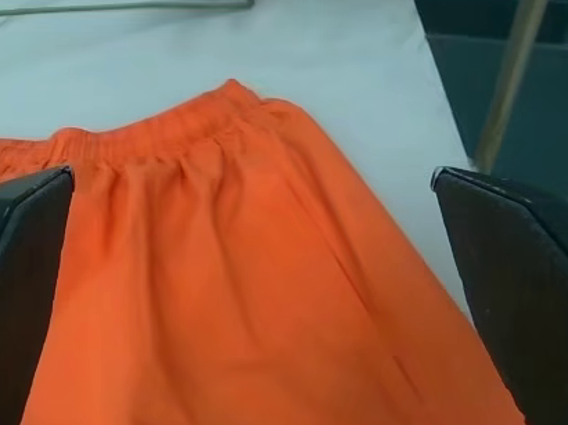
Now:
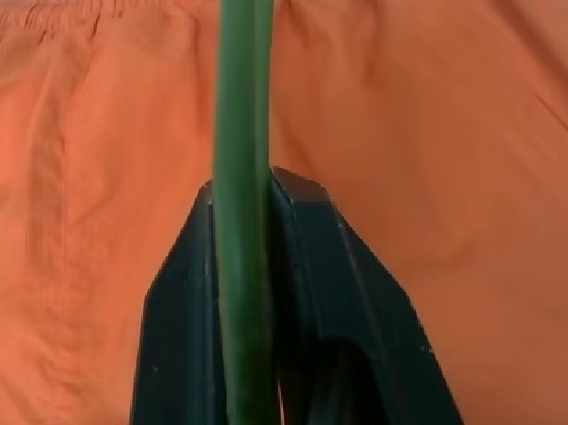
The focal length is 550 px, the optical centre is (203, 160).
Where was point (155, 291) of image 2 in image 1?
on the gripper
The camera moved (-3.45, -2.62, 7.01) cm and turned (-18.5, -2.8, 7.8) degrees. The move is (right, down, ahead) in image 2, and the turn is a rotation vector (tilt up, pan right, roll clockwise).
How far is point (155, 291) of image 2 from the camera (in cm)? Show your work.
In image 1: it moves with the camera, so can't triangulate
Estimated depth: about 6.8 cm
